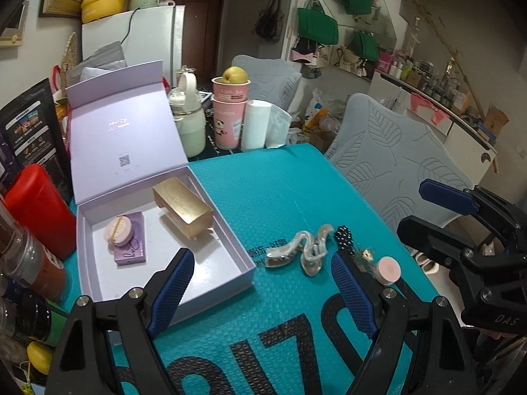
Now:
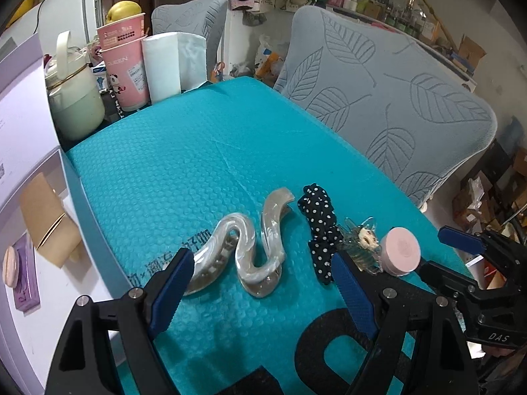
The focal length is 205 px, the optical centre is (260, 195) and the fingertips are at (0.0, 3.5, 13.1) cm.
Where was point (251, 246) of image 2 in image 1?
[311, 247]
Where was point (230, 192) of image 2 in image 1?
[298, 222]
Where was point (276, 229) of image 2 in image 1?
[324, 242]
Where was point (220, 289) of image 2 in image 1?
[288, 269]
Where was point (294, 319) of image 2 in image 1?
[323, 292]
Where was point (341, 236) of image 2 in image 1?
[354, 252]
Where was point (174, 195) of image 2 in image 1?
[265, 216]
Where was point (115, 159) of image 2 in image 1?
[222, 184]
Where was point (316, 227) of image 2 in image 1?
[341, 246]
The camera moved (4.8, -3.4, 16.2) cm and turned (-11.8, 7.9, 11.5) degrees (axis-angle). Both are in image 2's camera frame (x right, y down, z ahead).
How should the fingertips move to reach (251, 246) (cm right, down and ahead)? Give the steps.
Match in image 1: (311, 247)
Lens distortion: small
With the camera's turn undone = (311, 247) rotated by (11.8, -7.9, -11.5) degrees = (286, 195)
Parallax in y = 195 - 246 = -51 px
Pixels from centre = 195 - 195 = 0 px
Depth = (focal length · move down - pixels from centre · move ahead) / parallax = (205 · (-3.4) - 0 · 16.2) / (-51) = (-697 - 0) / (-51) = -697 / (-51) = 13.7 cm
Right of the camera = (x - centre x) · depth / focal length = (251 - 260) · 13.7 / 205 = -0.6 cm
Down from the camera = (y - centre y) · depth / focal length = (246 - 195) · 13.7 / 205 = 3.4 cm
Offset = (right, down, depth) - fingertips = (-0.6, 3.4, 13.7) - (0.0, 3.5, 13.1) = (-0.6, -0.1, 0.6) cm
Would closing now pinch that exact spot? maybe
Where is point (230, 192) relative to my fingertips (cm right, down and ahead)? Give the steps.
Match in image 1: (298, 222)
Lens distortion: small
With the camera's turn undone = (298, 222) rotated by (11.8, -7.9, -11.5) degrees = (270, 175)
Parallax in x = 270 - 230 = 40 px
Pixels from centre = 270 - 260 = 10 px
Depth = (focal length · move right - pixels from centre · move ahead) / parallax = (205 · 4.8 - 10 · 16.2) / 40 = (984 - 162) / 40 = 822 / 40 = 20.6 cm
Right of the camera = (x - centre x) · depth / focal length = (230 - 260) · 20.6 / 205 = -3.0 cm
Down from the camera = (y - centre y) · depth / focal length = (192 - 195) · 20.6 / 205 = -0.3 cm
Offset = (right, down, depth) - fingertips = (-3.0, -0.3, 20.6) - (0.0, 3.5, 13.1) = (-3.0, -3.8, 7.5) cm
Would closing now pinch that exact spot? no
